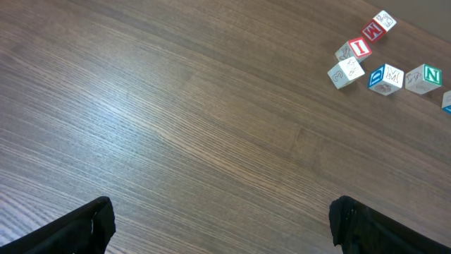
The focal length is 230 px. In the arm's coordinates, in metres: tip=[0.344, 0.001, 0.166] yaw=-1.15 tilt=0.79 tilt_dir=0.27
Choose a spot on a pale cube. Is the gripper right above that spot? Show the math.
Pale cube: at (347, 71)
Spot straight below the gripper: (201, 205)
Offset right in the image ≈ 0.190 m
Offset up in the image ≈ 0.176 m
Image right, in the arm's axes = (cos(yaw), sin(yaw)) = (cos(-1.15), sin(-1.15)) = (0.408, -0.913)
Image up, in the arm's axes = (-sin(yaw), cos(yaw)) = (0.913, 0.408)
Move = offset right × image right + offset up × image up = 0.190 × (0.408, -0.913) + 0.176 × (0.913, 0.408) = (0.238, -0.102) m
New position = tip + move = (0.344, 0.001) + (0.238, -0.102) = (0.582, -0.101) m
Length of the move = √(0.238² + (-0.102)²) = 0.259 m
Lined up (within 0.02 m)? 0.259 ≥ 0.02, so no
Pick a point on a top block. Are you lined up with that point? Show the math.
Top block: at (382, 22)
Spot straight below the gripper: (201, 205)
Offset right in the image ≈ 0.265 m
Offset up in the image ≈ 0.270 m
Image right, in the arm's axes = (cos(yaw), sin(yaw)) = (cos(-1.15), sin(-1.15)) = (0.408, -0.913)
Image up, in the arm's axes = (-sin(yaw), cos(yaw)) = (0.913, 0.408)
Move = offset right × image right + offset up × image up = 0.265 × (0.408, -0.913) + 0.270 × (0.913, 0.408) = (0.355, -0.132) m
New position = tip + move = (0.344, 0.001) + (0.355, -0.132) = (0.699, -0.131) m
Length of the move = √(0.355² + (-0.132)²) = 0.379 m
Lined up (within 0.02 m)? 0.379 ≥ 0.02, so no
